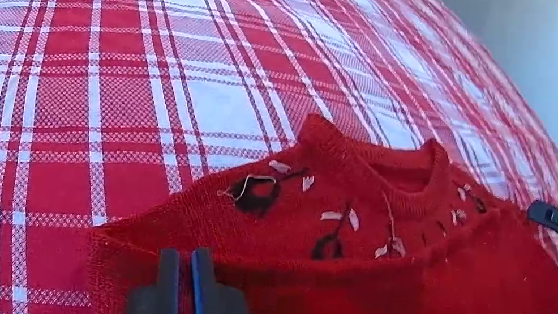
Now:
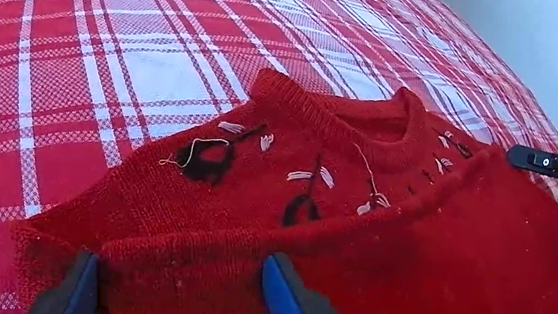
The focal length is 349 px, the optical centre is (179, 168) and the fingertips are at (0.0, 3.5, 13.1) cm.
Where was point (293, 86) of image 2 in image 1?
[336, 134]
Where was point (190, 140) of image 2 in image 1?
[244, 176]
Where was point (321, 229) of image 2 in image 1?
[342, 266]
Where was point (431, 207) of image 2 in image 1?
[440, 256]
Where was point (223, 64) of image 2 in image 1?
[276, 102]
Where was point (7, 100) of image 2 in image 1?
[77, 112]
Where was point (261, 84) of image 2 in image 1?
[309, 129]
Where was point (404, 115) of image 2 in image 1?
[429, 167]
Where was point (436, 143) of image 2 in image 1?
[454, 195]
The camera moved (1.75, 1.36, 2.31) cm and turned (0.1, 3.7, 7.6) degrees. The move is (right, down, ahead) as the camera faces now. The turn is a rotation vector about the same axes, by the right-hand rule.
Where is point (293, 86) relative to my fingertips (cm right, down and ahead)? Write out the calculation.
In image 1: (336, 134)
Lens distortion: large, but it has little effect on this depth
Corrected for the turn = (336, 134) rotated by (-0.1, -3.7, -7.6) degrees = (304, 117)
Shift in y = 117 - 86 = 31 px
Pixels from centre = 117 - 168 = -51 px
Depth = (focal length * move down - pixels from centre * move ahead) / shift = (349 * 1.36 - (-51) * 2.31) / 31 = (474.64 - (-117.81)) / 31 = 592.45 / 31 = 19.1 cm
Right of the camera: about 6.6 cm
Down from the camera: about -4.7 cm
Offset = (right, down, depth) - fingertips = (6.6, -4.7, 19.1) - (0.0, 3.5, 13.1) = (6.6, -8.2, 6.0) cm
Is that point where the fingertips would close? no
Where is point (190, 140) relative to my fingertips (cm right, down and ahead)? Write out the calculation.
In image 1: (244, 176)
Lens distortion: small
Corrected for the turn = (244, 176) rotated by (-0.1, -3.7, -7.6) degrees = (222, 169)
Shift in x = 222 - 190 = 32 px
Pixels from centre = 222 - 179 = 43 px
Depth = (focal length * move right - pixels from centre * move ahead) / shift = (349 * 1.75 - 43 * 2.31) / 32 = (610.75 - 99.33) / 32 = 511.42 / 32 = 16.0 cm
Right of the camera = (x - centre x) * depth / focal length = (190 - 179) * 16.0 / 349 = 0.5 cm
Down from the camera = (y - centre y) * depth / focal length = (140 - 168) * 16.0 / 349 = -1.3 cm
Offset = (right, down, depth) - fingertips = (0.5, -1.3, 16.0) - (0.0, 3.5, 13.1) = (0.5, -4.8, 2.9) cm
Is that point where the fingertips would close? no
